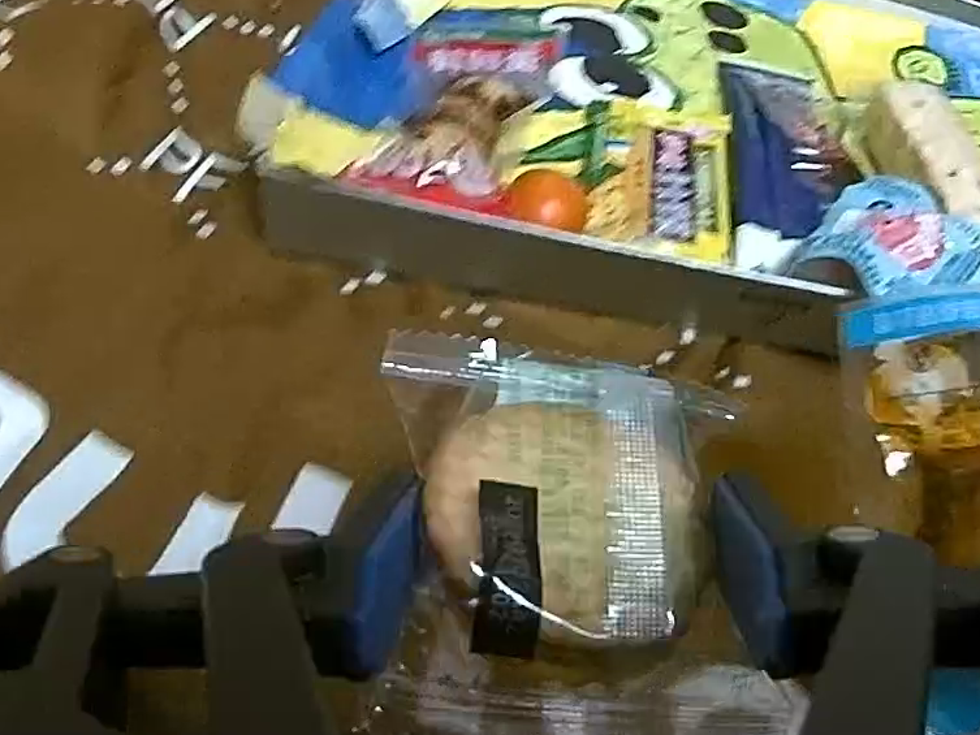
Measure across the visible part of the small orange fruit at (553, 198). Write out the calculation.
Actual size ≈ 2.6 cm
Endpoints: (507, 191), (586, 204)
Apparent size = √((586 - 507)² + (204 - 191)²) = 80 px
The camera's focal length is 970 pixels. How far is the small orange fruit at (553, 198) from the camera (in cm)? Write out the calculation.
Distance from the camera = focal length · actual size / apparent size = 970 · 2.6 / 80 = 31.5 cm
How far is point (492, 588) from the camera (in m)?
0.13
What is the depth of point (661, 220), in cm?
32.3
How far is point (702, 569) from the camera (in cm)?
13.3
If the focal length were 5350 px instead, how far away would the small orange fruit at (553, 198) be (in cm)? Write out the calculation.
Distance from the camera = focal length · actual size / apparent size = 5350 · 2.6 / 80 = 173.9 cm
